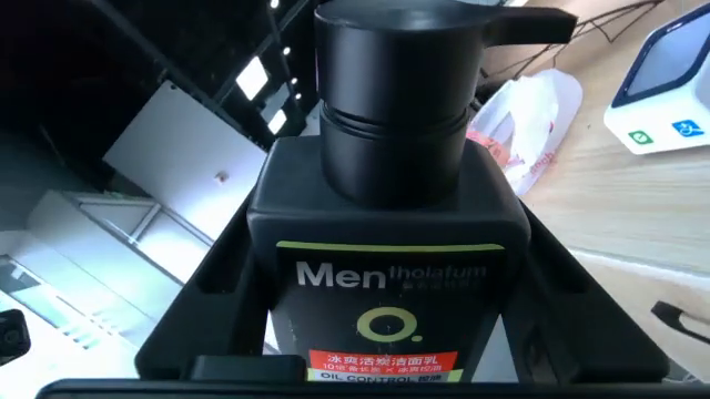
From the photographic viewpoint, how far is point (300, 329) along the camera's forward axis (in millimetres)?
101

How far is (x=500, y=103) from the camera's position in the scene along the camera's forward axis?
2.229ft

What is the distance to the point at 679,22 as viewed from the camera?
0.339 m

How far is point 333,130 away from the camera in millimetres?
79

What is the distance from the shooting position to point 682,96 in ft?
0.942

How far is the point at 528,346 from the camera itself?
0.278 ft

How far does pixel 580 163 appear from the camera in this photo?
1.540 feet

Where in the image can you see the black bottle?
(387, 266)

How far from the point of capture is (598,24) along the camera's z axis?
28.29 inches

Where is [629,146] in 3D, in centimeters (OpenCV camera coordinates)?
(27.9, -5.3, 36.5)
